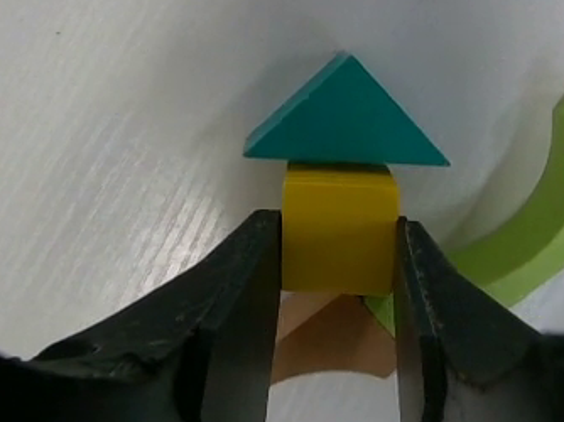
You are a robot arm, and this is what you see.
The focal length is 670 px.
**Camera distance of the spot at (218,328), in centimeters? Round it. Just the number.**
9

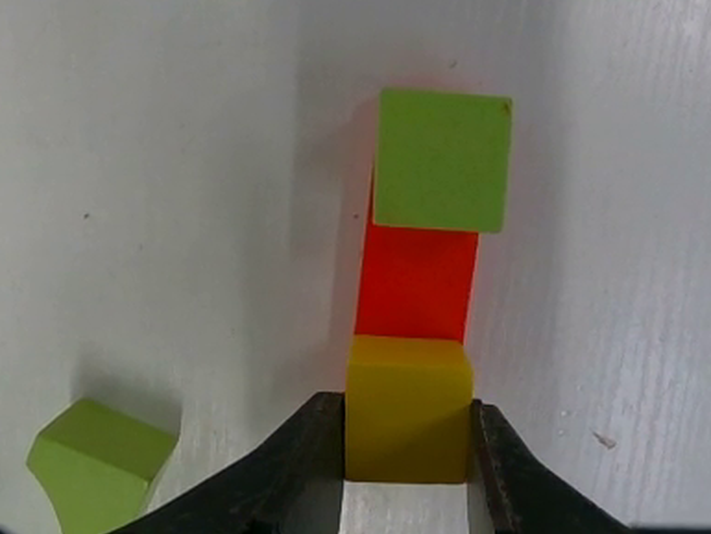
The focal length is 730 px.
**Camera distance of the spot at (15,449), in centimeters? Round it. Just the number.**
18

